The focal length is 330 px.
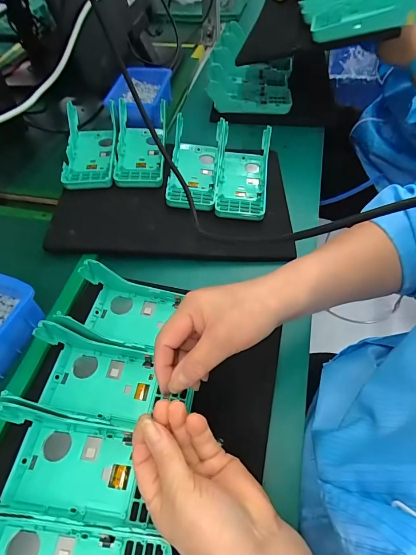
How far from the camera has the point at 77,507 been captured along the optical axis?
0.940 feet

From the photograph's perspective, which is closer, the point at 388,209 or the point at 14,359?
the point at 388,209

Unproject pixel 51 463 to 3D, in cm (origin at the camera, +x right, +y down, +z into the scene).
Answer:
(-14.6, 17.3, 30.8)

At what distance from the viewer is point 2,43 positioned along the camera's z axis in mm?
931

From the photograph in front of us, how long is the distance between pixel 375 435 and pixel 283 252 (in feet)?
0.86

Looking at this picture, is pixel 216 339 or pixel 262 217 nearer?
pixel 216 339

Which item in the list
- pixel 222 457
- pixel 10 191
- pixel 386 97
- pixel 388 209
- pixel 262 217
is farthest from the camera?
pixel 386 97

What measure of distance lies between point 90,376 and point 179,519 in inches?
7.16

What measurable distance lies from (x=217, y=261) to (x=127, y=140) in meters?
0.29

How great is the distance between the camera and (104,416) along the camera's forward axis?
0.33 meters

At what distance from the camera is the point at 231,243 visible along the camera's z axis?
45.8cm

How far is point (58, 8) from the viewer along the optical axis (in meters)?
0.51

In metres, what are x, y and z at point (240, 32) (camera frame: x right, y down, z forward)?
(0.075, -0.571, 0.773)

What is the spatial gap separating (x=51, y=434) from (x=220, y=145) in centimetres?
48.0

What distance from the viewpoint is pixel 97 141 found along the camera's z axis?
0.58 m

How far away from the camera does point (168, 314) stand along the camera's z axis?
0.40m

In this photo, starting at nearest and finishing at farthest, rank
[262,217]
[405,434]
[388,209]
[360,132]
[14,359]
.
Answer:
1. [388,209]
2. [405,434]
3. [14,359]
4. [262,217]
5. [360,132]

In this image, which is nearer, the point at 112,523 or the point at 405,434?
the point at 405,434

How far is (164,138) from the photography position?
0.58 m

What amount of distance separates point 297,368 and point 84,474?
0.31 metres

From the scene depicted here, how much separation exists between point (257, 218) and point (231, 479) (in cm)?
33.7

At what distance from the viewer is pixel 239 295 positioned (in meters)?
0.26

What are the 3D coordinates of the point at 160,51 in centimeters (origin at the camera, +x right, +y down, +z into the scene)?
(-11.3, -53.5, 78.3)
